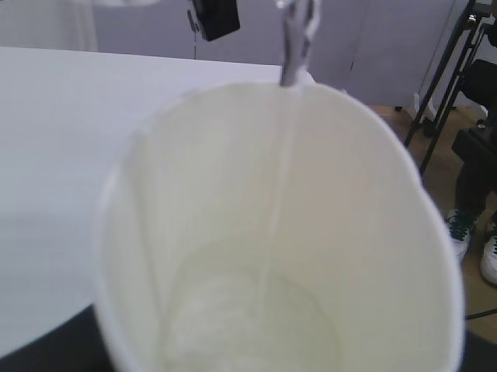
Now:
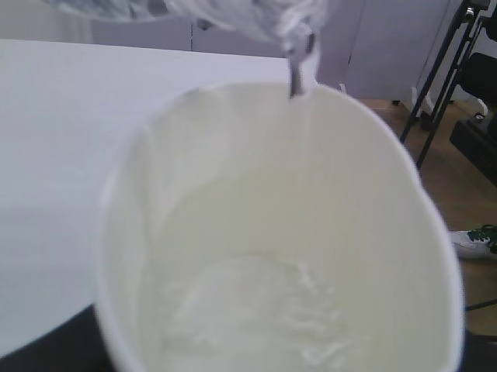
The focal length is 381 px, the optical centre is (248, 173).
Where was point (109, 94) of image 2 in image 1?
[112, 102]
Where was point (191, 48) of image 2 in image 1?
[194, 57]
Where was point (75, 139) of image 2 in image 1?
[78, 147]
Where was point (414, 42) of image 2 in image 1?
[416, 48]
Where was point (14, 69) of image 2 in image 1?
[18, 77]
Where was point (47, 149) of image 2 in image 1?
[50, 157]
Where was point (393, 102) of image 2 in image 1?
[395, 108]
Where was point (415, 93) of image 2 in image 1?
[417, 99]
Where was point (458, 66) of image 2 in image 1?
[460, 72]
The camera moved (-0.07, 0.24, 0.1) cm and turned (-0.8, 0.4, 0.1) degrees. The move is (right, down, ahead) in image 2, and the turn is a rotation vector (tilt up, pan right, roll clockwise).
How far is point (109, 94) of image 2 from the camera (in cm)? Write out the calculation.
Match in image 1: (112, 102)
Lens distortion: small
Corrected for the turn = (112, 102) rotated by (0.8, -0.4, -0.1) degrees = (108, 97)
Shift in y = 97 - 94 = 3 px, too small to triangulate
Depth by eye ~ 39.9 cm
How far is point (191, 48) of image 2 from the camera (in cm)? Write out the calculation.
Match in image 1: (194, 57)
Lens distortion: small
Corrected for the turn = (194, 57) rotated by (0.8, -0.4, -0.1) degrees = (191, 51)
Shift in y = 51 - 48 = 3 px, too small to triangulate
Depth by eye ~ 142.6 cm
